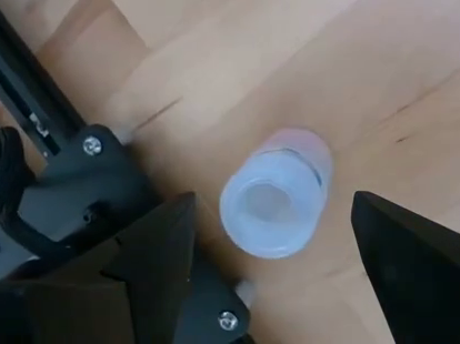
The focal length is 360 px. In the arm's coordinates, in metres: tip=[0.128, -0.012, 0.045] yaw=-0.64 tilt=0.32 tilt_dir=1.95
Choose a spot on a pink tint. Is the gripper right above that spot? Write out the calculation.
Pink tint: pixel (277, 202)
Where the gripper would land: (275, 206)
Gap right in the picture: about 0.001 m
Gap up in the picture: about 0.001 m
Picture right, in the arm's axes = (cos(yaw), sin(yaw)) = (cos(-0.64), sin(-0.64)) = (0.802, -0.597)
Picture up, in the arm's axes = (-sin(yaw), cos(yaw)) = (0.597, 0.802)
Move = gap right * picture right + gap up * picture up = 0.001 * (0.802, -0.597) + 0.001 * (0.597, 0.802) = (0.001, 0.000) m
New position = tip + move = (0.128, -0.012) + (0.001, 0.000) = (0.129, -0.012) m
Distance to move = sqrt(0.001^2 + 0.000^2) = 0.001 m
Lined up (within 0.02 m)? 0.001 < 0.02, so yes
